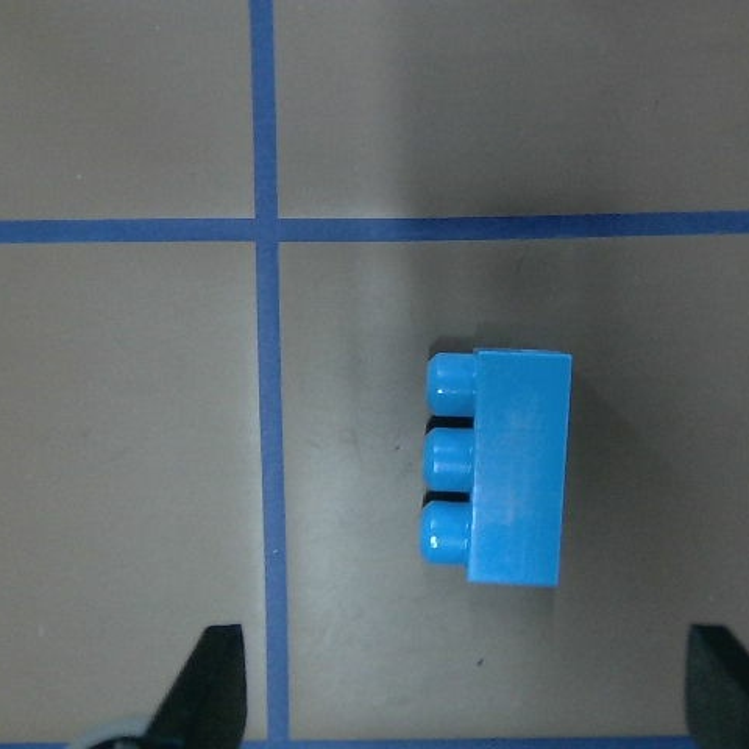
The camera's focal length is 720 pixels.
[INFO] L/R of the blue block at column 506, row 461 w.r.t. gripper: Right.
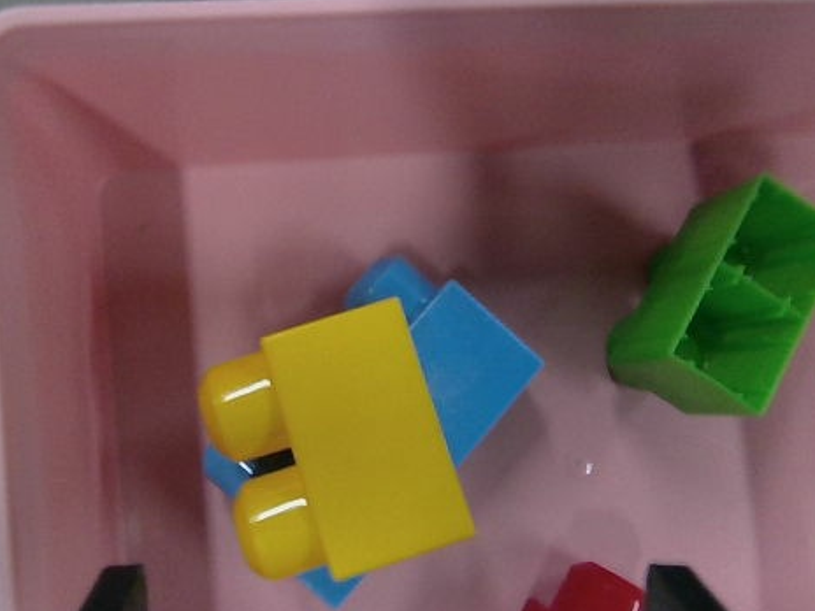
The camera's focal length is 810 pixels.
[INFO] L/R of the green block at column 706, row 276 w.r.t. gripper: Right.
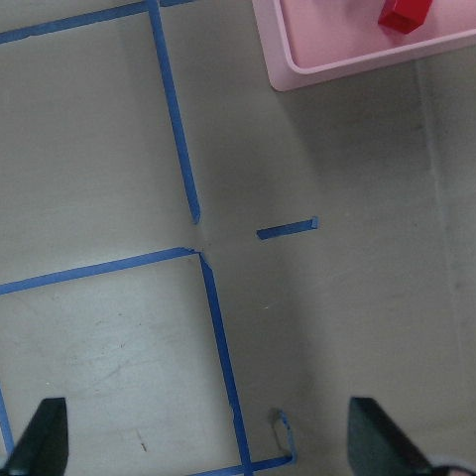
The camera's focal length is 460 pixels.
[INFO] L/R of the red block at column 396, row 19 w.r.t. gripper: Right.
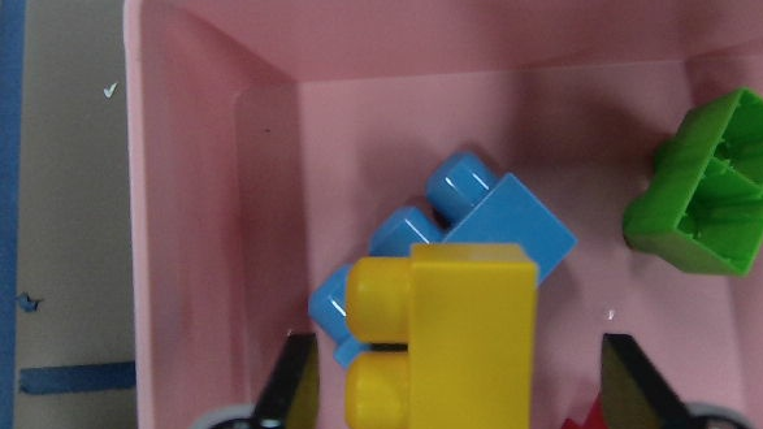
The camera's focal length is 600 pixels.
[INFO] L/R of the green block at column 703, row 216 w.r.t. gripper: Right.
